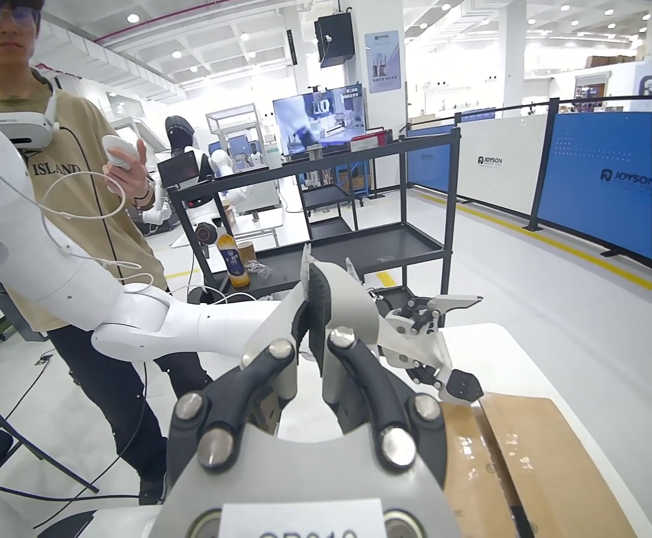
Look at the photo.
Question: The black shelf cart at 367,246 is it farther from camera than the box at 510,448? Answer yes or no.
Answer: Yes.

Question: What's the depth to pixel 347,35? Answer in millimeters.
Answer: ~3158 millimeters.

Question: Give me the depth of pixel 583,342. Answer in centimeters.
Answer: ~117.6 centimeters.

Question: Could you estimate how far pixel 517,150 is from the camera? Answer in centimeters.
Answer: ~208.3 centimeters.

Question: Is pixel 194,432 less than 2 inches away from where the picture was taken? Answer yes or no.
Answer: No.

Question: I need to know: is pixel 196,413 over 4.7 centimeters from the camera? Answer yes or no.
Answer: Yes.

